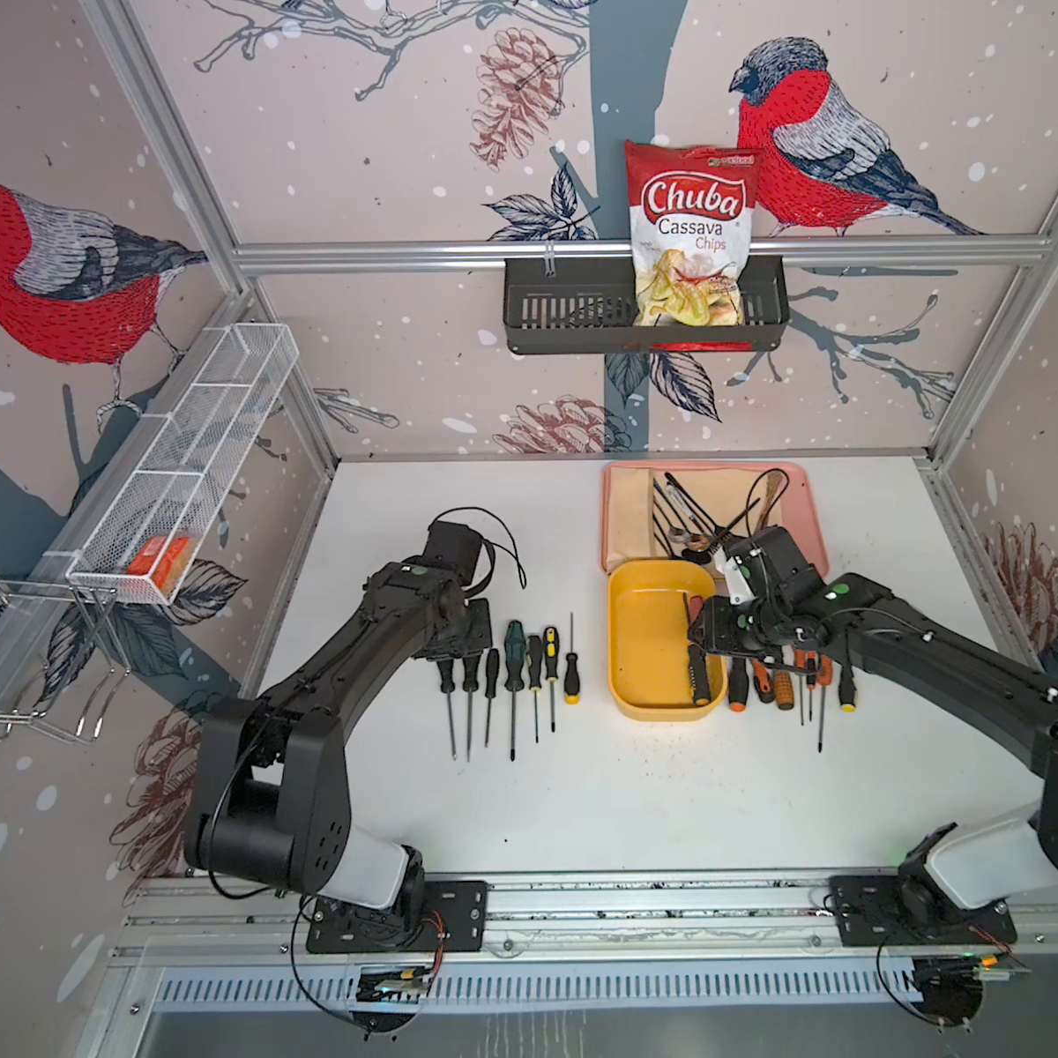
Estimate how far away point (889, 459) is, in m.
1.23
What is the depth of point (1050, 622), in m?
0.99
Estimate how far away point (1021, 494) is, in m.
1.09
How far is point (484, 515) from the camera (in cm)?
77.1
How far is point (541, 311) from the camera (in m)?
0.96
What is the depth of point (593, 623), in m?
1.00
